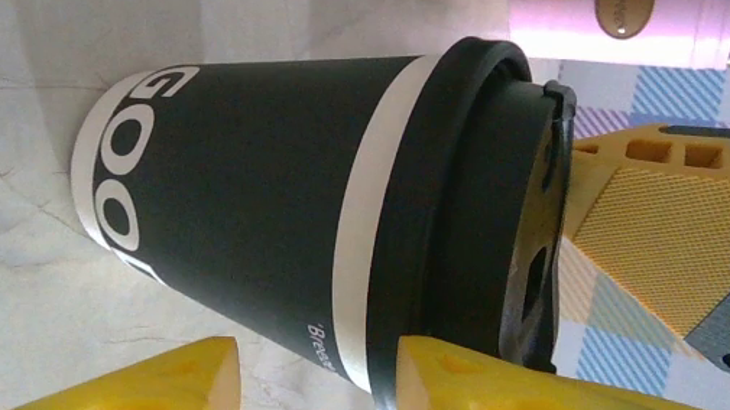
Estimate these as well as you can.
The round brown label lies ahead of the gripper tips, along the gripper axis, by 35.8cm.
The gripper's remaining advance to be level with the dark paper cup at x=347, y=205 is 2.0cm.
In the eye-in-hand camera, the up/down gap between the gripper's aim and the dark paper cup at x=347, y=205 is 1.9cm up.
